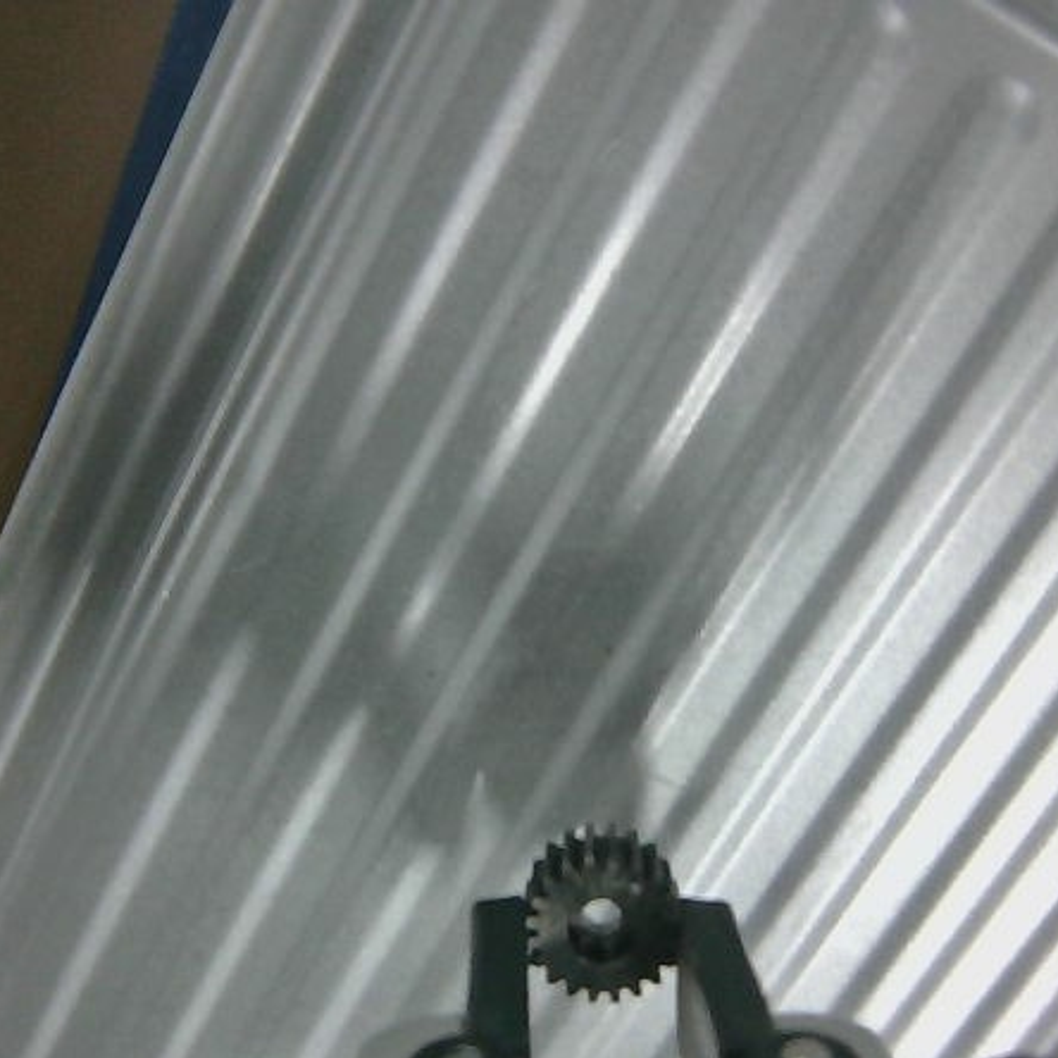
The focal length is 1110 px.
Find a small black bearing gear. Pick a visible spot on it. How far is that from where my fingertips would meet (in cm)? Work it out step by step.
Where the fingertips would meet: at (601, 970), depth ≈ 16.0 cm
Small black bearing gear: at (601, 894), depth ≈ 14.4 cm
Forward = object depth - fingertip depth = 14.4 - 16.0 = -1.6 cm
Right of the fingertips ≈ -0.1 cm
Down from the fingertips ≈ -1.6 cm
Total distance = √(forward² + right² + down²) = √((-1.6)² + (-0.1)² + (-1.6)²) = 2.3 cm
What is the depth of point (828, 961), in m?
0.176
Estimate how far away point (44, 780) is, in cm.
17.0
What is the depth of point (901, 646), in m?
0.163
